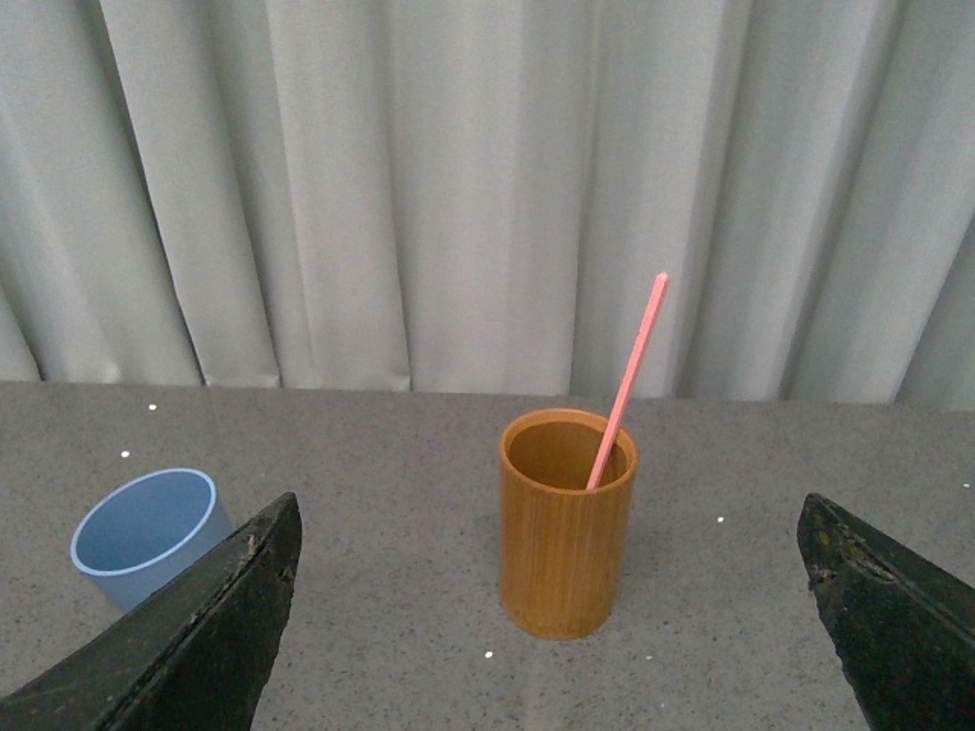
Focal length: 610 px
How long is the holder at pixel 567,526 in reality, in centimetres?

14.8

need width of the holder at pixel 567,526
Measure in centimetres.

7.6

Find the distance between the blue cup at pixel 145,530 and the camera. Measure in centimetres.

37.8

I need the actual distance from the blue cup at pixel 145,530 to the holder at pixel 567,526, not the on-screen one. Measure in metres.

0.263

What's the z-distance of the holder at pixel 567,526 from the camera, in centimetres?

34.3

